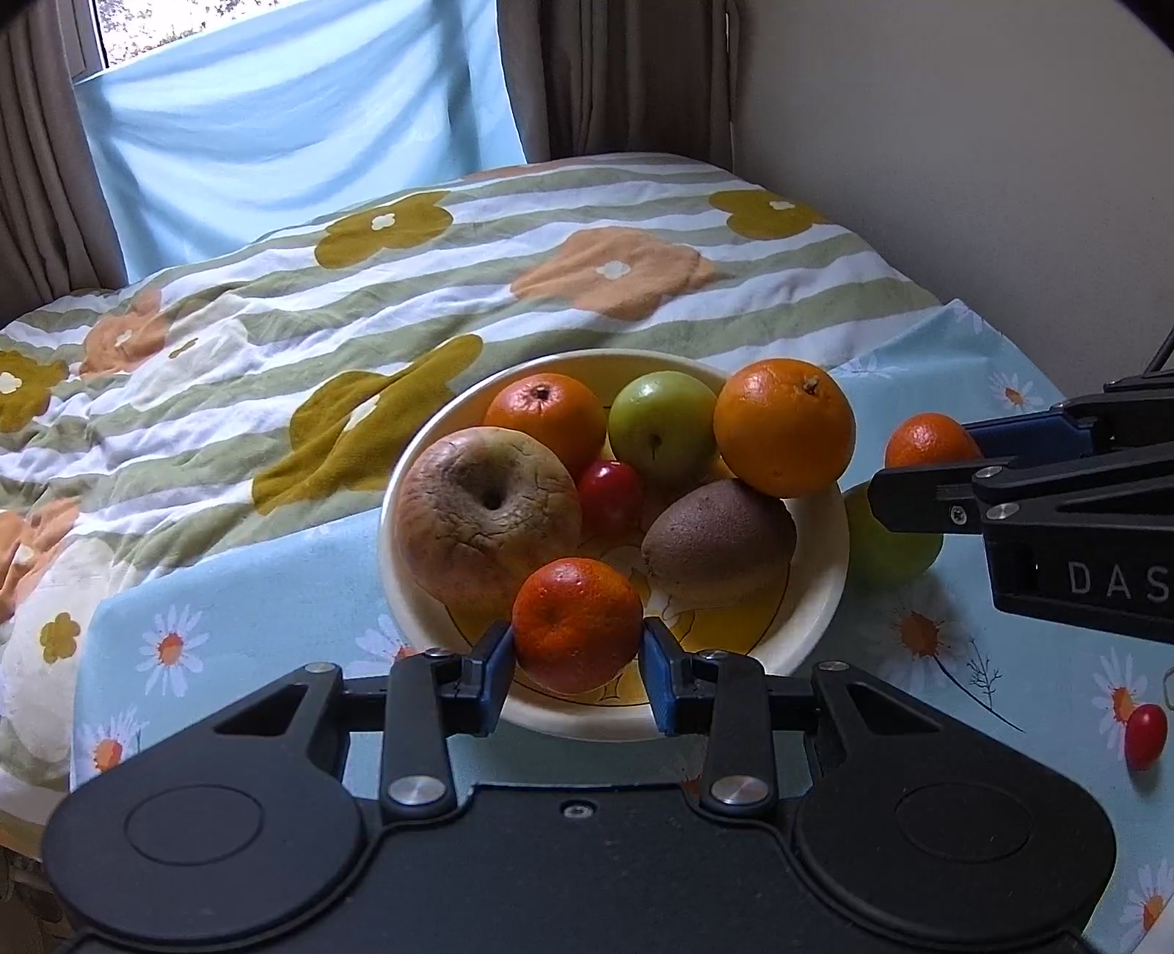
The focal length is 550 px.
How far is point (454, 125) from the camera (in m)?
1.160
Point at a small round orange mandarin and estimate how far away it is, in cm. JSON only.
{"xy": [577, 624], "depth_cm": 13.5}
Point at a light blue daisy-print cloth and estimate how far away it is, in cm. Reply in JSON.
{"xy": [219, 661], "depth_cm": 22.2}
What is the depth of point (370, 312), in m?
0.725
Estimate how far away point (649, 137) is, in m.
1.185
